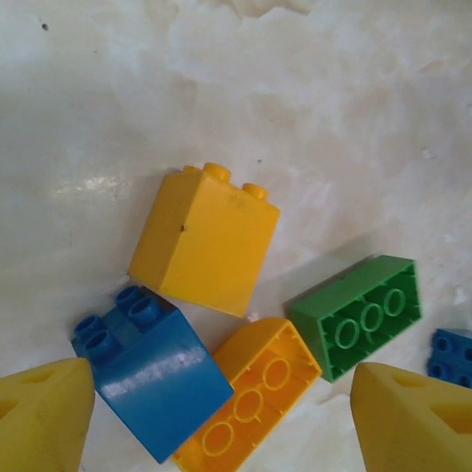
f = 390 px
- If a scanner swept across the photo starting from its left edge, which would it reach first, the orange brick located at (256,392) or the blue brick located at (157,379)?
= the blue brick
- Which one, the blue brick located at (157,379) or the orange brick located at (256,392), is not the leftmost of the two?
= the orange brick
